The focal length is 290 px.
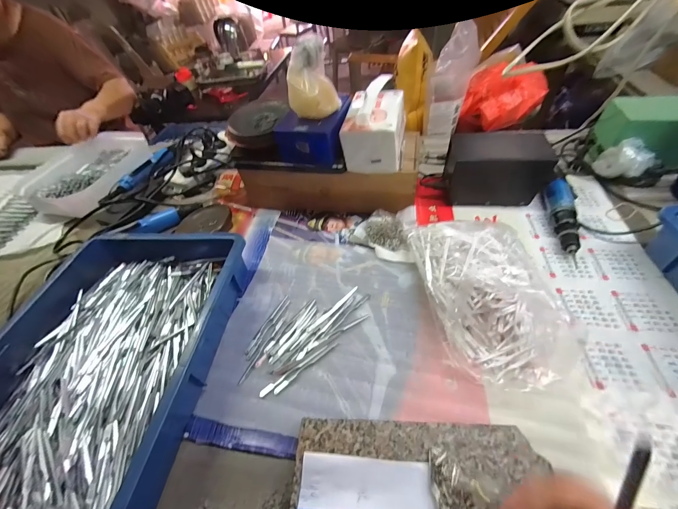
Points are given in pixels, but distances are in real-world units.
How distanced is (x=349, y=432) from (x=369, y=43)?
8.514 ft

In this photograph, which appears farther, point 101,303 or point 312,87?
point 101,303

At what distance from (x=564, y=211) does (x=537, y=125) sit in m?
1.38

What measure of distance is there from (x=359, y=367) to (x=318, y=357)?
0.185 ft

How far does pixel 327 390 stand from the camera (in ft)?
1.19

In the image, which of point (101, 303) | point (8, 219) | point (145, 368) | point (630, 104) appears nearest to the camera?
point (145, 368)

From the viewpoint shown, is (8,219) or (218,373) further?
(8,219)

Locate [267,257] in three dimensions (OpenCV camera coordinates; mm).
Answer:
(-131, 6, 526)

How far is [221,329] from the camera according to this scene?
16.58 inches

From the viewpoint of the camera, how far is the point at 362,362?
0.38 metres

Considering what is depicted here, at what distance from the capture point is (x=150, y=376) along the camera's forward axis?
0.37 metres

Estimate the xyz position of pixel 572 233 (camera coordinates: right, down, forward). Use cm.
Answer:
(37.8, -3.3, 46.7)

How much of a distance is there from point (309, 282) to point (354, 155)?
22.3cm

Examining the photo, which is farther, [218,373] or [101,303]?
[101,303]

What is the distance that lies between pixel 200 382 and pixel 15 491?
20.5 centimetres

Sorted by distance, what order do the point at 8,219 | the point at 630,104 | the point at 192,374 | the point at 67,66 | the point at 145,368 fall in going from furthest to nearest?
the point at 67,66
the point at 8,219
the point at 630,104
the point at 145,368
the point at 192,374

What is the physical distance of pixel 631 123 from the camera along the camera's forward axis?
53.1 cm

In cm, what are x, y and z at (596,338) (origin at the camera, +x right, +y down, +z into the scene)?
(33.5, 10.9, 37.6)

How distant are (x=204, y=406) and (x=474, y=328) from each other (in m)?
0.36

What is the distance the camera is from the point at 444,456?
27.3 cm

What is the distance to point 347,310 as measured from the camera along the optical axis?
434mm

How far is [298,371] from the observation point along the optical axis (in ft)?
1.25

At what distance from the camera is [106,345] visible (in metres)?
0.40
